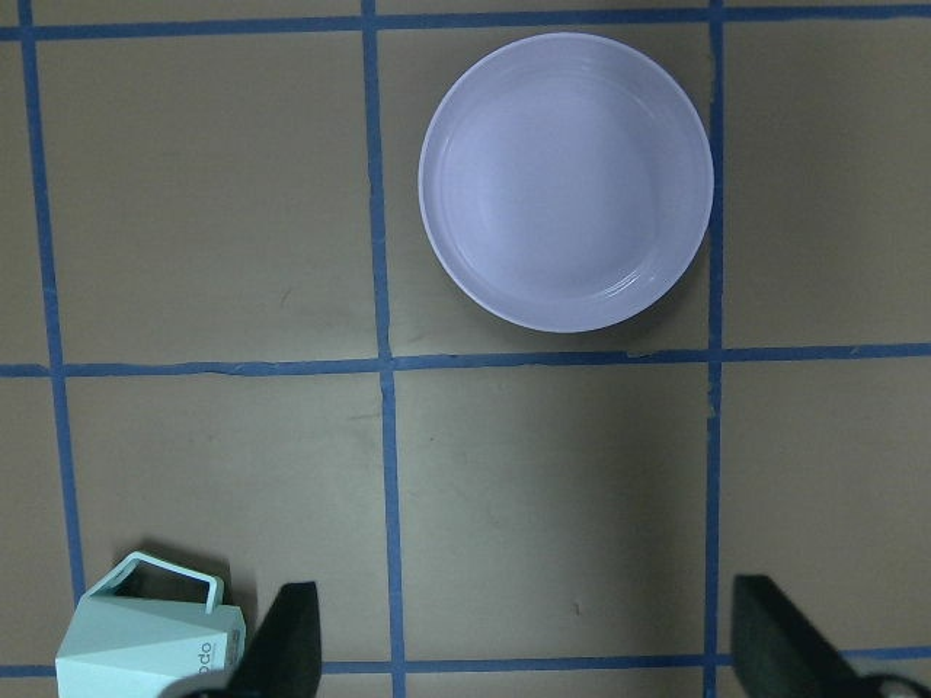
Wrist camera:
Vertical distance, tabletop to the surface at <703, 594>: 0 cm
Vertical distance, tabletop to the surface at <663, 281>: 2 cm
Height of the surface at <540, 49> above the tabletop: 2 cm
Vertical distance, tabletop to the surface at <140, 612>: 5 cm
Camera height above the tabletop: 49 cm
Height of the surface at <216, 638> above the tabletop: 5 cm
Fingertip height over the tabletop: 34 cm
